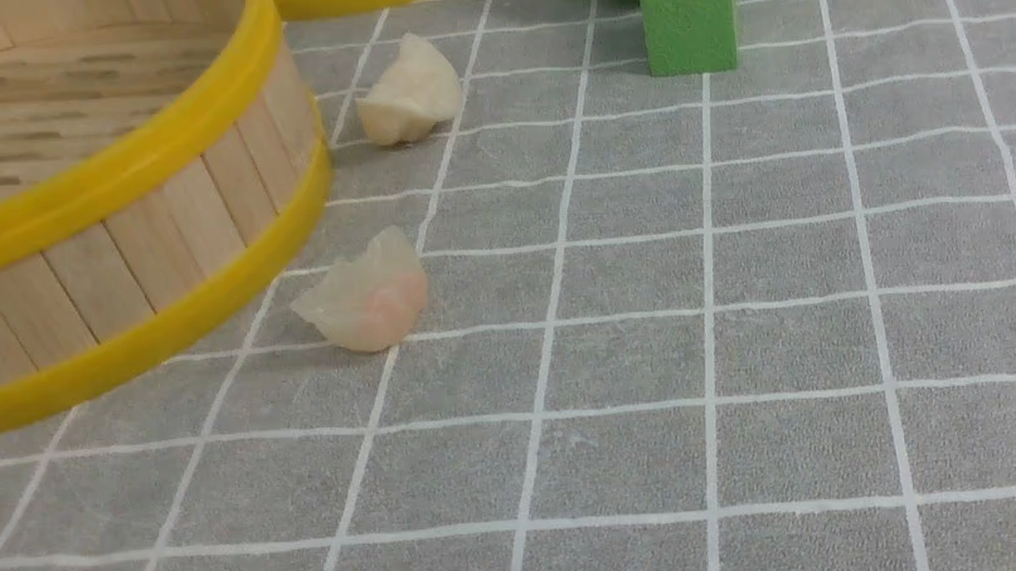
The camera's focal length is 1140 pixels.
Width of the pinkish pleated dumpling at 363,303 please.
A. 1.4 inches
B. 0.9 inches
A

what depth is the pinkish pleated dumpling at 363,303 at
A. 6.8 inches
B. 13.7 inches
B

